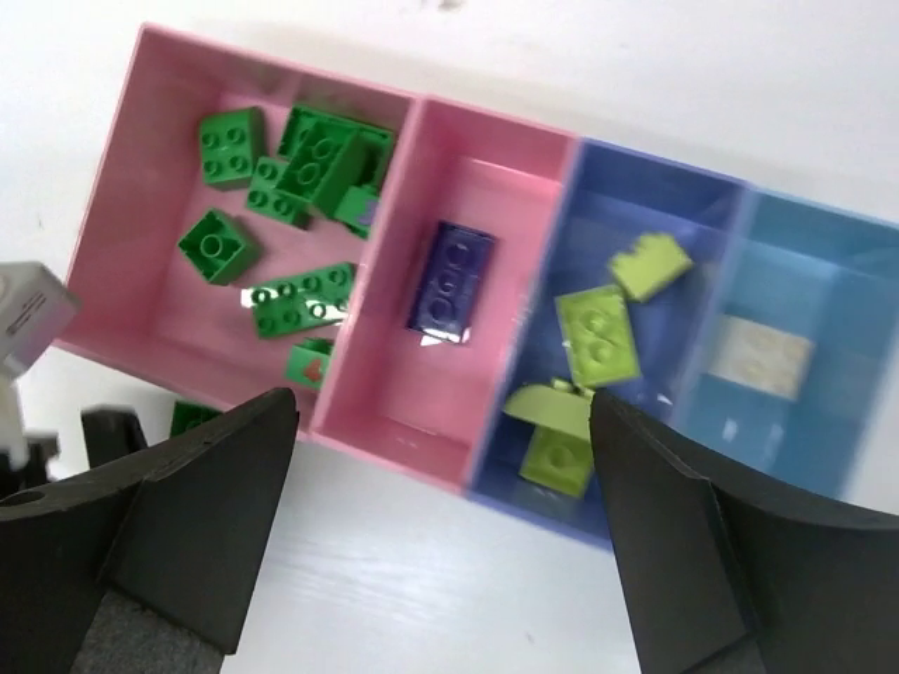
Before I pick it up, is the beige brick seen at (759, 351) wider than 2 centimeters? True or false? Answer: True
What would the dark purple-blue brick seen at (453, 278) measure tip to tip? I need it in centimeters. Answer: 6.3
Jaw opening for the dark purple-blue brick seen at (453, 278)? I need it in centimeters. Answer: 3.2
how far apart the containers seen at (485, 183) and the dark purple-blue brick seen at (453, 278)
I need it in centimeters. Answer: 5.8
